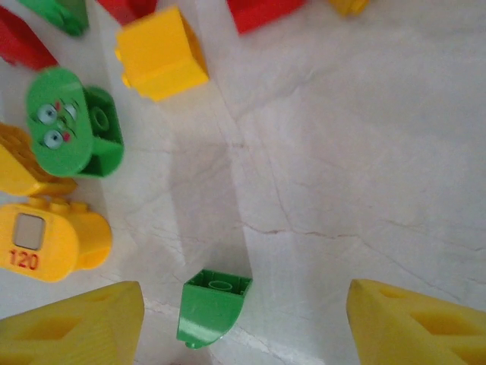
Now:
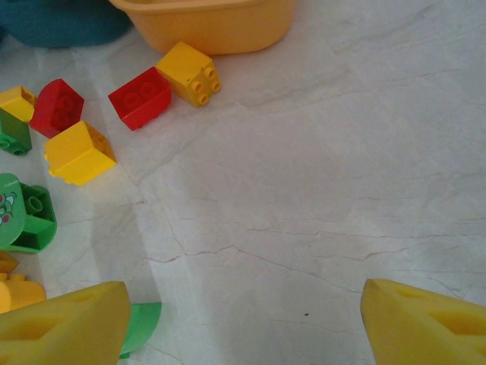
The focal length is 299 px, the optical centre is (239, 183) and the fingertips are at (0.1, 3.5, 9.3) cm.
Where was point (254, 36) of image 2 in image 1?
out of view
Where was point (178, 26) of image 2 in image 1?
out of view
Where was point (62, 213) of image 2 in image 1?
[132, 134]
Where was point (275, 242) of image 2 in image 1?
[416, 245]
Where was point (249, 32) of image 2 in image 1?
out of view
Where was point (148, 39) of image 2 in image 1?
out of view
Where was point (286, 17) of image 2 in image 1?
out of view
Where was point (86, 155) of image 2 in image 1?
[178, 67]
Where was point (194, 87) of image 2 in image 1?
out of view
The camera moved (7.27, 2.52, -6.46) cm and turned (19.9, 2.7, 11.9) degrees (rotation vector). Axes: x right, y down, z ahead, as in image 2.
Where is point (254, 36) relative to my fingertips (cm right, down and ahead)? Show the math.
In image 1: out of view, so can't triangulate
Estimated depth ≈ 25.3 cm
Right of the camera = (x − centre x) × depth / focal length = (254 − 239) × 25.3 / 299 = 1.3 cm
Down from the camera = (y − centre y) × depth / focal length = (36 − 183) × 25.3 / 299 = -12.4 cm
Offset = (right, down, depth) − fingertips = (1.3, -12.4, 25.3) − (0.1, 3.5, 9.3) = (1.2, -15.9, 16.0) cm
Between the fingers? no
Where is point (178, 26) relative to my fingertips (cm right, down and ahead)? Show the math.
In image 1: out of view, so can't triangulate
Estimated depth ≈ 23.3 cm
Right of the camera ≈ -4.8 cm
Down from the camera ≈ -12.4 cm
Offset = (right, down, depth) − fingertips = (-4.8, -12.4, 23.3) − (0.1, 3.5, 9.3) = (-4.9, -15.9, 14.0) cm
Between the fingers? no
